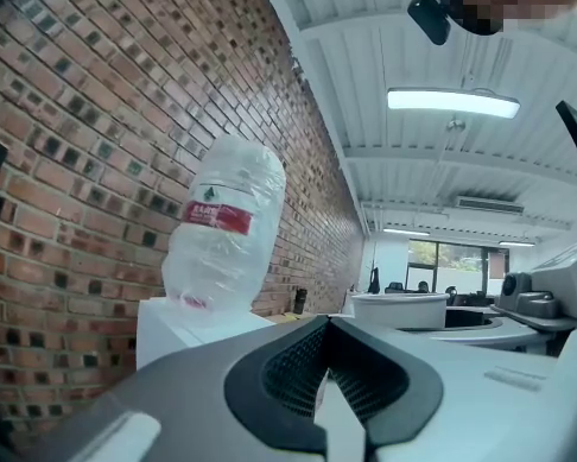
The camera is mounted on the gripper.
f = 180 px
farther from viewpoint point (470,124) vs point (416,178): point (416,178)
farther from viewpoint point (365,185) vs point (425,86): point (365,185)
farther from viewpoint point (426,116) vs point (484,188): point (484,188)
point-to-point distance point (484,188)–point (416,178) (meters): 1.30
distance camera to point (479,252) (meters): 3.00
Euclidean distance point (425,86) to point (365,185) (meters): 2.15
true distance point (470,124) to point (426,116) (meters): 0.54
